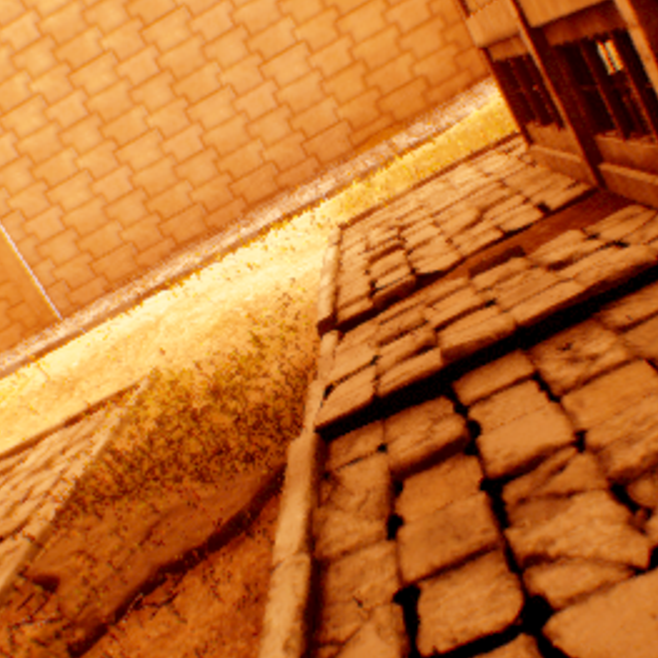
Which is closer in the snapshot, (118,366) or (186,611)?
(186,611)

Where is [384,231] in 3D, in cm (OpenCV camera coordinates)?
(133, -240, 1945)

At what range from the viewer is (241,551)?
8.73 metres

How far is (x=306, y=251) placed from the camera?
23.3m

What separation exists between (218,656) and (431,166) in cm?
1962

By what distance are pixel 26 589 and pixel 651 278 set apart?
9.34 meters

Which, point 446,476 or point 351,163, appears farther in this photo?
point 351,163

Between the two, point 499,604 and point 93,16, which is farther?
point 93,16

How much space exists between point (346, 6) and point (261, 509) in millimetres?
31187

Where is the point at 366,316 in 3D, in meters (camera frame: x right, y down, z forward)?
(0.65, -0.24, 13.93)

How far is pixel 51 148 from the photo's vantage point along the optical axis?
37802 millimetres

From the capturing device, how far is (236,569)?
842cm

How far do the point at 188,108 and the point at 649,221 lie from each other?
30.5 metres

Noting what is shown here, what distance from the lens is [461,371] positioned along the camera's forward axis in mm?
8889

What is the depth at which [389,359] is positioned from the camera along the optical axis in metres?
10.0

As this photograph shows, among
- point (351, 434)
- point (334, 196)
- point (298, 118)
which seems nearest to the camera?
point (351, 434)

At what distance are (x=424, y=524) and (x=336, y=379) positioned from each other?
14.9 ft

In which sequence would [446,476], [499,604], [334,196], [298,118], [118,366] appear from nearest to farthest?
[499,604] < [446,476] < [118,366] < [334,196] < [298,118]

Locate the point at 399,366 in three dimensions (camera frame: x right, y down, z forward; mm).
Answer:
(844, 441, 9738)

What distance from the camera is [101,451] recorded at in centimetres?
1598

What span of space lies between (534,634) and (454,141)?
22.4 metres

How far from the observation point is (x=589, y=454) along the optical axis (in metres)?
6.23

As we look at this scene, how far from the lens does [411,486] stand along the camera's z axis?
23.7ft
